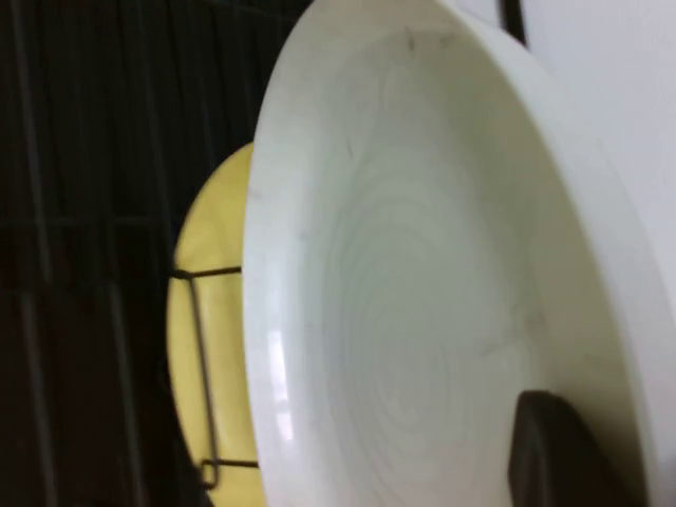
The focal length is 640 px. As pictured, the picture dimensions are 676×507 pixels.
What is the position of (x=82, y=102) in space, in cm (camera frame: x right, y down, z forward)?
(-12.7, -8.2, 32.3)

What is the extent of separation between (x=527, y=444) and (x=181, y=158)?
0.292 m

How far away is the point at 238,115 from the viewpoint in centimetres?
38.8

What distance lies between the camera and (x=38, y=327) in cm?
29.9

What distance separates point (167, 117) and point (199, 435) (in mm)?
172

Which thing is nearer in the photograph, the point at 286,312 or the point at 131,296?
the point at 286,312

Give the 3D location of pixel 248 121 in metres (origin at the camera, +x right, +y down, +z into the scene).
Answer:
(-0.054, -0.089, 0.393)

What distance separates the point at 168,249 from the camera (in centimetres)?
34.9

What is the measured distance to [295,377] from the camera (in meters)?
0.242

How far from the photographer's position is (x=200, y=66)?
0.373 meters

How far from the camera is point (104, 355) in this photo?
319mm

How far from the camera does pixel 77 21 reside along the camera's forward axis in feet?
1.069

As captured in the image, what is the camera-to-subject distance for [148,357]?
33.6 cm

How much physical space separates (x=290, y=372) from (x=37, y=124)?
17.6 cm

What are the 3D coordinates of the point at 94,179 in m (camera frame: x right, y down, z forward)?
(-0.121, -0.044, 0.322)

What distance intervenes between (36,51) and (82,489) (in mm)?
210

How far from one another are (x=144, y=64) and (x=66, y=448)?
20.1cm

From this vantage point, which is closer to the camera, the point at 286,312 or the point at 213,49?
the point at 286,312

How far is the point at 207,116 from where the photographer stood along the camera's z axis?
1.224 feet

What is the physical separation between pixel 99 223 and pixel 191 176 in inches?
2.40
